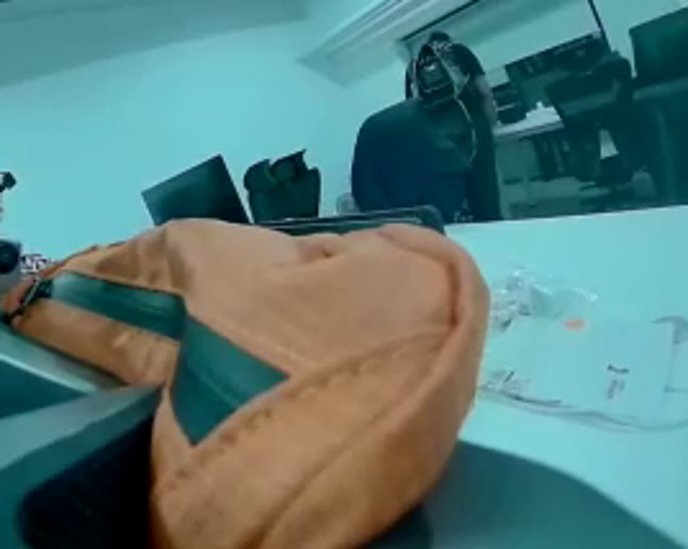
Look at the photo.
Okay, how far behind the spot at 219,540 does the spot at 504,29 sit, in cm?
293
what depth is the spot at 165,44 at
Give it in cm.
269
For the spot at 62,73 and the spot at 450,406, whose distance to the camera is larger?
spot at 62,73
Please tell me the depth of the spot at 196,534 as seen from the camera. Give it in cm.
8
